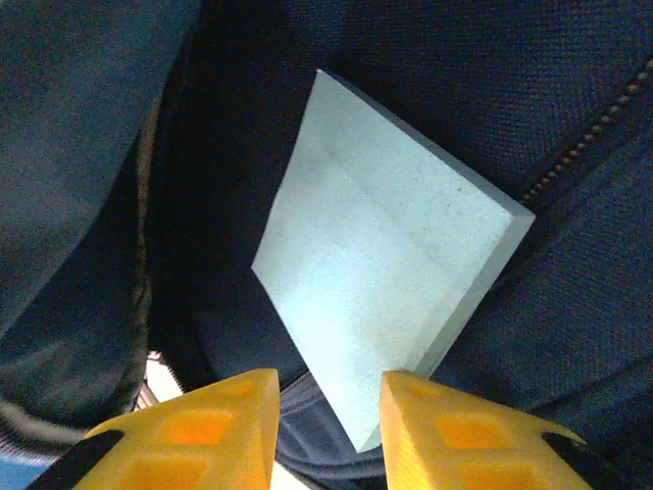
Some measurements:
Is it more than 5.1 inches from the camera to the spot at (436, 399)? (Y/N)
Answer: N
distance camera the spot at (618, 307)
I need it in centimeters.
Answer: 7.2 centimeters
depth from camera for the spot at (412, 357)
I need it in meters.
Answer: 0.085 meters
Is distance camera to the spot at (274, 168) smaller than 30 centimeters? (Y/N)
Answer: Y
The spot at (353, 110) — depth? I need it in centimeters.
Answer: 10.0 centimeters
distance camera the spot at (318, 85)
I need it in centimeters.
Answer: 11.1 centimeters
